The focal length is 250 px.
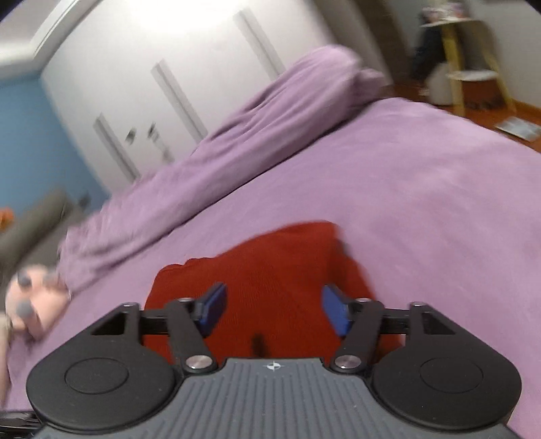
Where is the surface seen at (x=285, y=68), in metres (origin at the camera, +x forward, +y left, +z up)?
(1.617, -0.083, 1.217)

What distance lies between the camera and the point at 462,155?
9.41 inches

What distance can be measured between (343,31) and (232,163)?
323.5cm

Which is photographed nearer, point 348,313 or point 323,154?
point 348,313

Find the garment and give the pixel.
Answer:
[271, 270]

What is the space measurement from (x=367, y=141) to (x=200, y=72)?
1783 millimetres

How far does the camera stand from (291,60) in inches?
62.26

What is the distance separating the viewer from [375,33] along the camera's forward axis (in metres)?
2.214

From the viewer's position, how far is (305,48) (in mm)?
1523

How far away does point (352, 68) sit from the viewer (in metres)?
0.583

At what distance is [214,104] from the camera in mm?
1777

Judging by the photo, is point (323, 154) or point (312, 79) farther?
point (312, 79)

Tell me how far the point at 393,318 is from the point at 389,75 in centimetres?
346.5

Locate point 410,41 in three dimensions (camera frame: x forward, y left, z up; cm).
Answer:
(174.3, -138.9, 192.3)

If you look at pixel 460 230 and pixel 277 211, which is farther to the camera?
pixel 277 211

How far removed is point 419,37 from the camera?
130.6 centimetres

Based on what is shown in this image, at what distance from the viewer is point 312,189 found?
0.384 meters

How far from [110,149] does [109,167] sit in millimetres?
192
